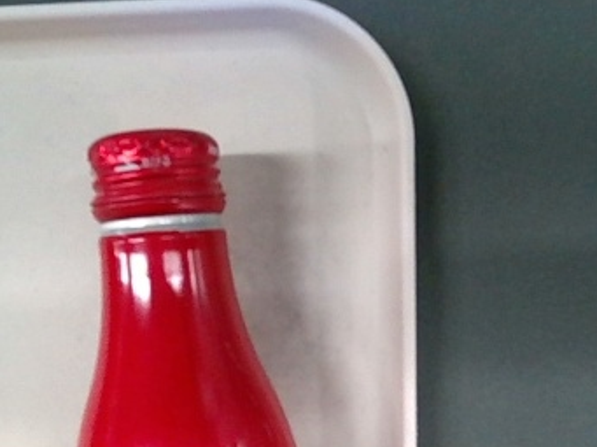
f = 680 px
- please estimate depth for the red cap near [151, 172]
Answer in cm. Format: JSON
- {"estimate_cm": 13.3}
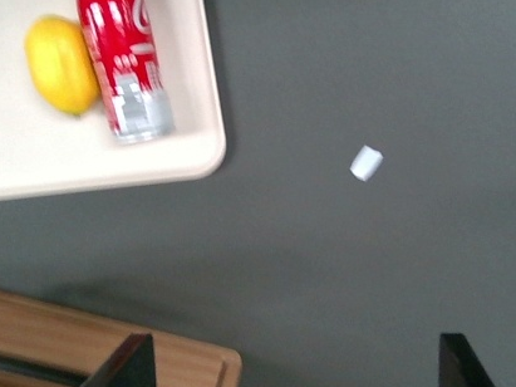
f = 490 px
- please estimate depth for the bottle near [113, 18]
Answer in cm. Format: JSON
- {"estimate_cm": 36.9}
